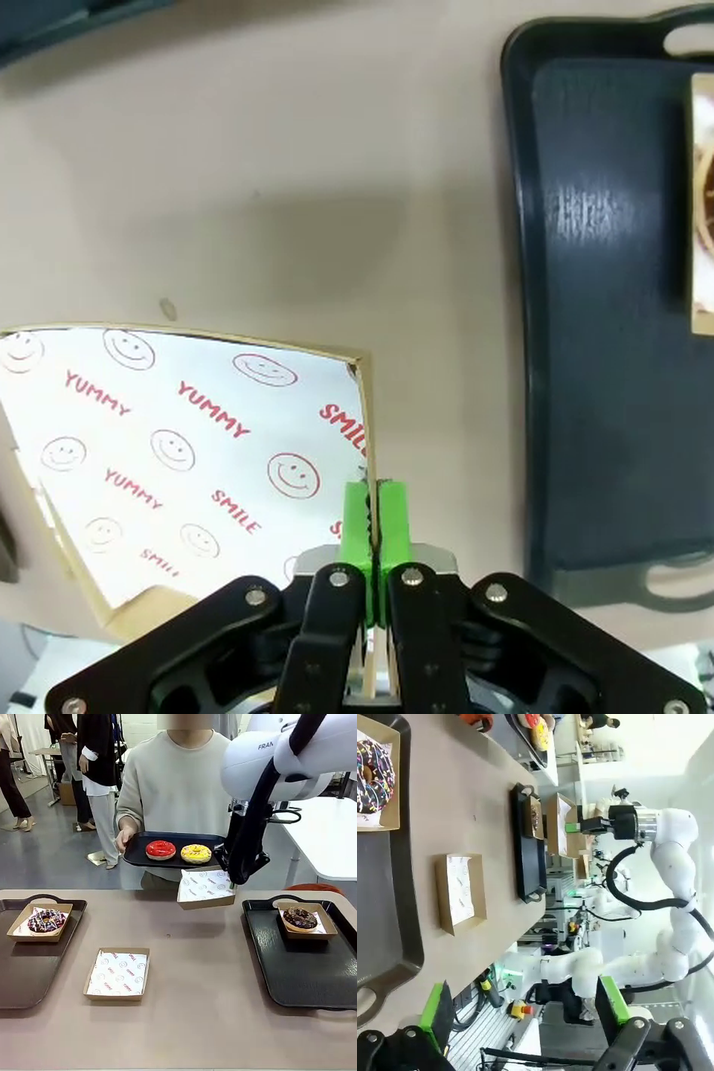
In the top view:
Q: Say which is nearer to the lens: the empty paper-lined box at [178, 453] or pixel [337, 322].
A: The empty paper-lined box at [178, 453]
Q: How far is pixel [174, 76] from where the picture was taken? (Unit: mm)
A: 282 mm
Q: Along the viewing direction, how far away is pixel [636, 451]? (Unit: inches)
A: 12.8 in
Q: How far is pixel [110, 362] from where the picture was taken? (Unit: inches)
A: 5.4 in
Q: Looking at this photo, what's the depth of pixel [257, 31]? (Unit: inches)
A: 10.5 in
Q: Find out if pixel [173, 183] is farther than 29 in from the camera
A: No
